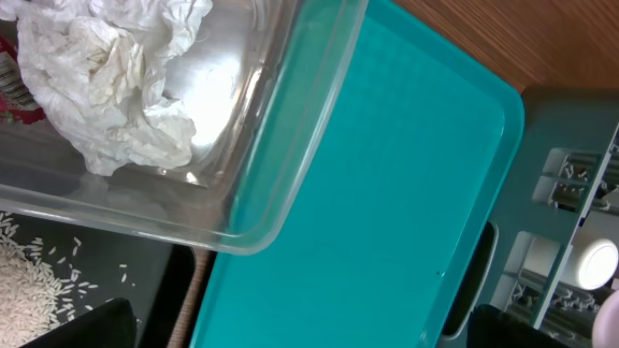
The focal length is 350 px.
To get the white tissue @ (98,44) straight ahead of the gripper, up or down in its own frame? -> up
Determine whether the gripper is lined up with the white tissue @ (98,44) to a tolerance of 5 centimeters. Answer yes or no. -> no
